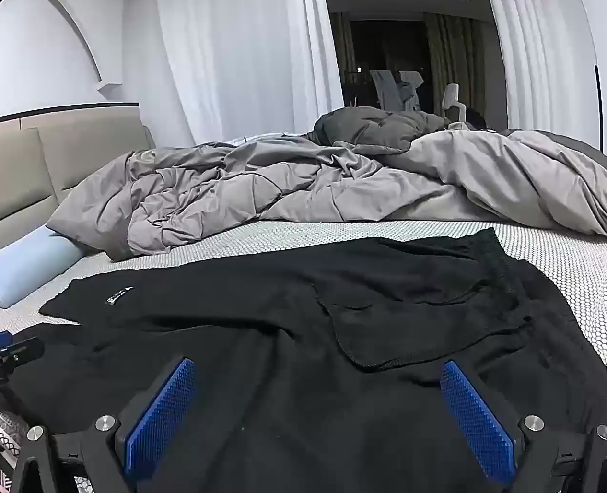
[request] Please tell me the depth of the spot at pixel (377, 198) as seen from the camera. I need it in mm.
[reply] 655 millimetres
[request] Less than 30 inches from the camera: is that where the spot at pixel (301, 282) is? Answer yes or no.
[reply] yes
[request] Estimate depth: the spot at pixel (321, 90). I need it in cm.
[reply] 159 centimetres
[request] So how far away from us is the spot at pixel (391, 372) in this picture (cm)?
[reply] 22 centimetres
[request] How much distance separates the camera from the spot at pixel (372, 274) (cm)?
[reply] 37 centimetres
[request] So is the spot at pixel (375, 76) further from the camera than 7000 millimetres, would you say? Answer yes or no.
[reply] no
